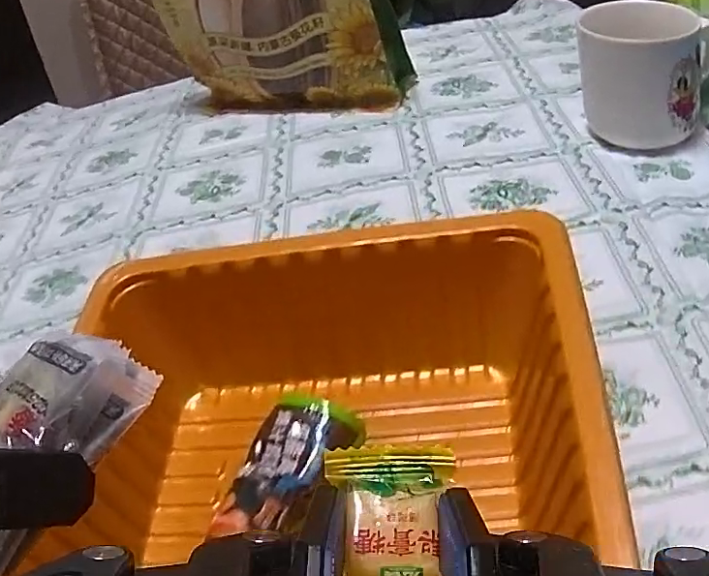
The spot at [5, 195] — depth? About 0.604m.
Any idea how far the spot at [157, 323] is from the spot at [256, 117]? About 0.309m.
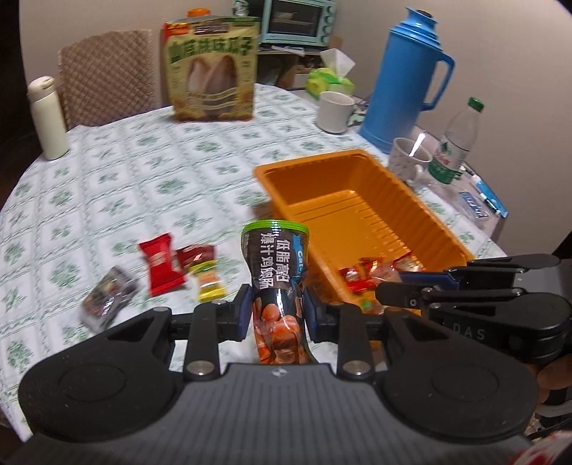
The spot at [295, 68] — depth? About 1.210m.
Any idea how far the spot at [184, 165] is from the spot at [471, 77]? About 1.094m.
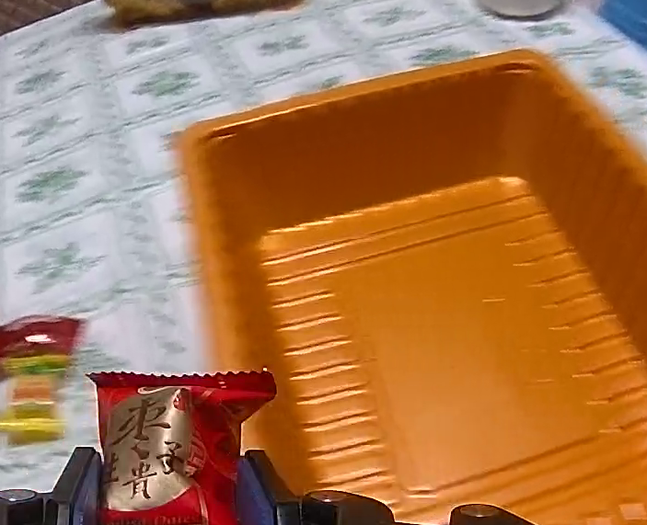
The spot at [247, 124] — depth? About 0.351m.
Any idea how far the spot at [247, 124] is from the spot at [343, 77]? About 0.168m.
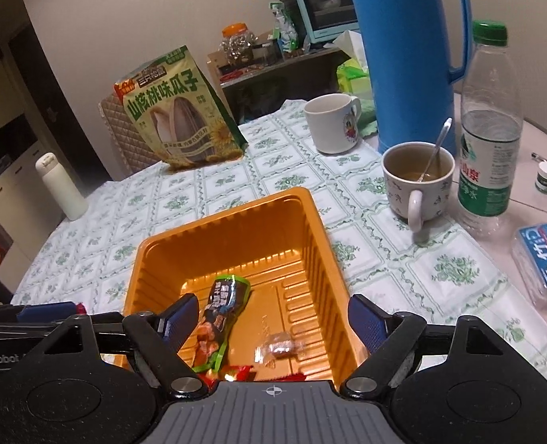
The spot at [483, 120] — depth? About 0.200m.
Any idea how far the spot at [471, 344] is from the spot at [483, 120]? About 0.216m.
